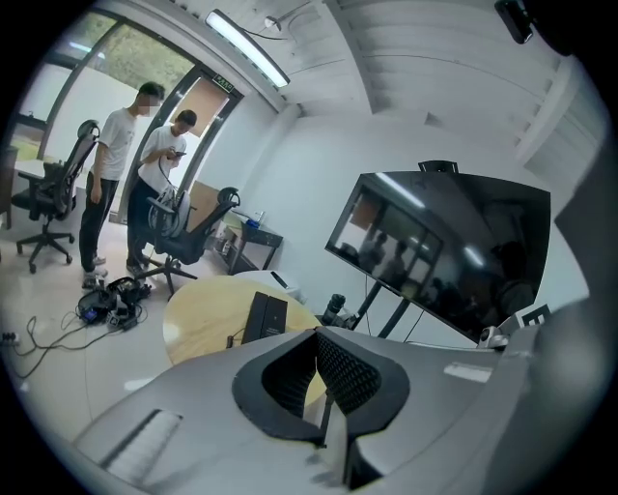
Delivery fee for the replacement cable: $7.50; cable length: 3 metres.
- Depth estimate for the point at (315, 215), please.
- 4.6 feet
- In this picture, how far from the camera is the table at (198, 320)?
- 1.0 feet
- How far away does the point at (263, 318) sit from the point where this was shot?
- 1.3 feet
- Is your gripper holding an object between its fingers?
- No, there is no object held between my gripper fingers.
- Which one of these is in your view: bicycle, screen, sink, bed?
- Screen
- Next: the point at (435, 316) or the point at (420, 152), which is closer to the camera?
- The point at (435, 316)
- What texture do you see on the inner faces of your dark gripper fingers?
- A grid-like, bumpy texture
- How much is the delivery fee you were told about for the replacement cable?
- The delivery fee is $7.50.
